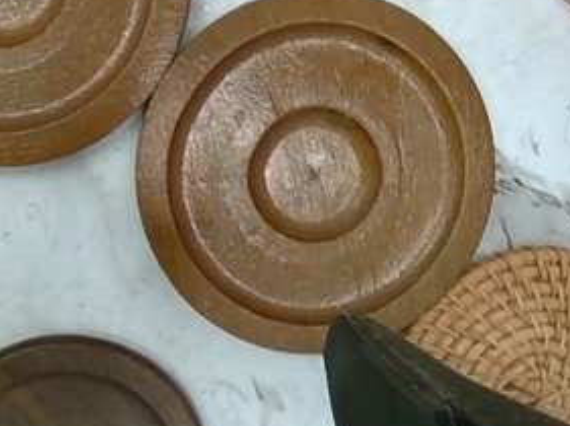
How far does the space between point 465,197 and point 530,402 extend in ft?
0.236

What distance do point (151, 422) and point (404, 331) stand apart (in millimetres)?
85

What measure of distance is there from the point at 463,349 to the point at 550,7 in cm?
11.1

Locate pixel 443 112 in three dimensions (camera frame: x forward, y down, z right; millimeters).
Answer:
(253, -30, 47)

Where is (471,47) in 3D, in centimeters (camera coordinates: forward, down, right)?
(26.2, -5.1, 5.7)

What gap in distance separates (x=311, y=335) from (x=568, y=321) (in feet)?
0.280

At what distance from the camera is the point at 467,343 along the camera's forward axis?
0.867 ft

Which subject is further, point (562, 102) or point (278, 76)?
point (562, 102)

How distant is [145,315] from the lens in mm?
247

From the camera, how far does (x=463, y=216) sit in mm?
254

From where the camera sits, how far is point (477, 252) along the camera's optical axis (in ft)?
0.877

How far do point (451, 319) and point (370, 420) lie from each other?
0.472ft

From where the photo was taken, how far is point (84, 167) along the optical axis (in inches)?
9.40

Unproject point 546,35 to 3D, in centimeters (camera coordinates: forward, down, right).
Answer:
(26.7, -5.6, 8.1)

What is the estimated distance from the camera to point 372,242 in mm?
252

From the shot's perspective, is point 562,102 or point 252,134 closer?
point 252,134

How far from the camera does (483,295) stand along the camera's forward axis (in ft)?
0.866

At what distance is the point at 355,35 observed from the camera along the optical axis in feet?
0.803

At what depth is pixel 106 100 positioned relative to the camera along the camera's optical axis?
0.228 metres

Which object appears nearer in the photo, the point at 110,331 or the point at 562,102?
the point at 110,331

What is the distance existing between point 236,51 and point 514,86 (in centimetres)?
9.1
